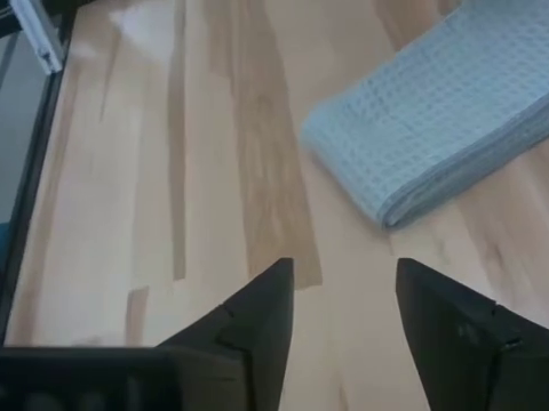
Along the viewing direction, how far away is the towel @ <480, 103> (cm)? 22.4cm
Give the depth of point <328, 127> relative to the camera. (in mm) 254mm
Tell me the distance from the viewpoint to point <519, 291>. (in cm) 17.8cm
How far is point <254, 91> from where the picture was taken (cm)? 30.8cm
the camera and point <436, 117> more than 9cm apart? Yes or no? Yes
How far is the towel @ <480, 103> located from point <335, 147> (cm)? 9.7cm
